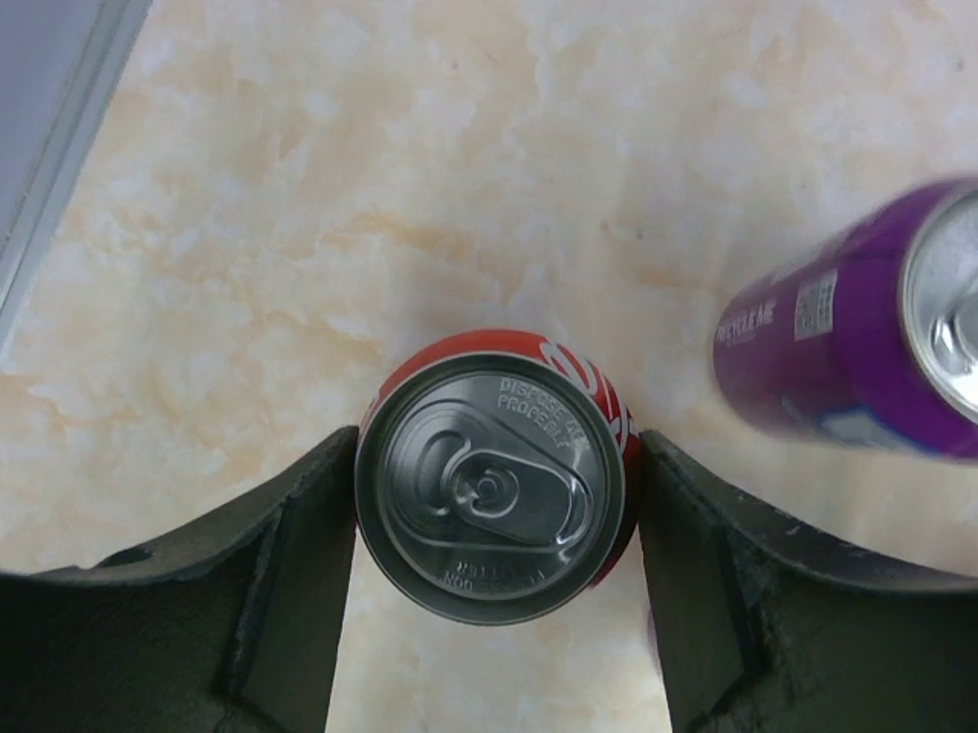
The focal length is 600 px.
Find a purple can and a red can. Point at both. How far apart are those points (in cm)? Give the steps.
Purple can: at (850, 347), depth ~ 13.0 cm
Red can: at (500, 449), depth ~ 11.6 cm
Difference across the image ~ 7.9 cm
Depth difference = 13.0 - 11.6 = 1.4 cm
Distance = sqrt(difference across the image**2 + depth difference**2) = sqrt(7.9**2 + 1.4**2) = 8.0 cm
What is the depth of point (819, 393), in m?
0.147
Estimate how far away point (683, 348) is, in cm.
23.2
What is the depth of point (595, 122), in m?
0.241
